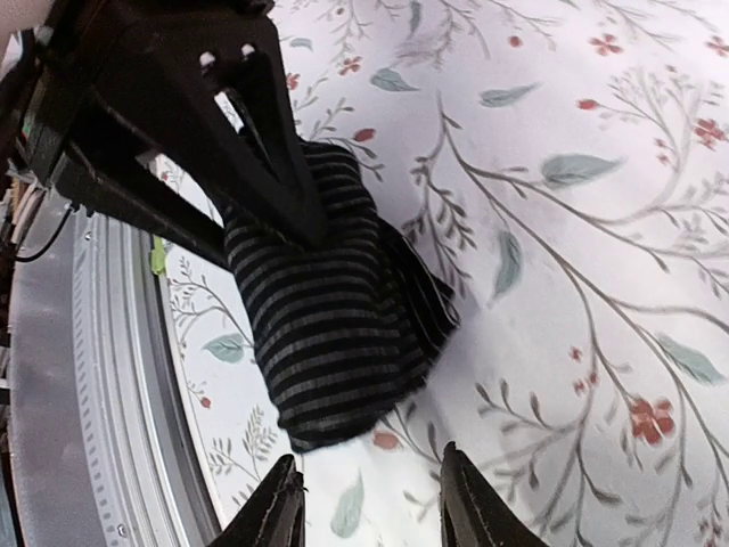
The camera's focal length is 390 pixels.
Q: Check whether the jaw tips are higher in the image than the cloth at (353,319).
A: No.
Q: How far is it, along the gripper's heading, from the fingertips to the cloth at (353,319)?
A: Still 0.027 meters.
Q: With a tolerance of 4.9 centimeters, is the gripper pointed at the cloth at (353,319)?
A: yes
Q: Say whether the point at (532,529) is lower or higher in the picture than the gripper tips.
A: In the picture, the point at (532,529) appears lower than the gripper tips.
